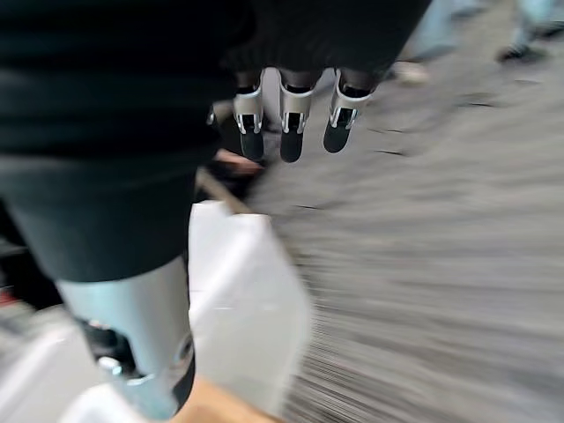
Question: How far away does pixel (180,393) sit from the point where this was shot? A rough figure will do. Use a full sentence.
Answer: By my estimate, pixel (180,393) is 10 cm from the camera.

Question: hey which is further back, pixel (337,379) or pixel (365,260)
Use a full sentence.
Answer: Of pixel (337,379) and pixel (365,260), the one farther from the camera is pixel (365,260).

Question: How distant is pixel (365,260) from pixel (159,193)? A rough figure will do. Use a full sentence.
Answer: A straight line from pixel (159,193) to pixel (365,260) would be 90 cm long.

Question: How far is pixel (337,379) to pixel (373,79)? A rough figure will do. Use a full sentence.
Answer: The Euclidean distance from pixel (337,379) to pixel (373,79) measures 77 cm.

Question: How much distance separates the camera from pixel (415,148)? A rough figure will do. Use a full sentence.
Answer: From the lens, pixel (415,148) is about 107 cm away.

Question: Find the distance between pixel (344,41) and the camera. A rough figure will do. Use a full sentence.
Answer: The image puts pixel (344,41) at a depth of 6 cm.

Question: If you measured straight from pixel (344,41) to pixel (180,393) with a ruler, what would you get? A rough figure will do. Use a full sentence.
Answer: Pixel (344,41) and pixel (180,393) are 12 cm apart.

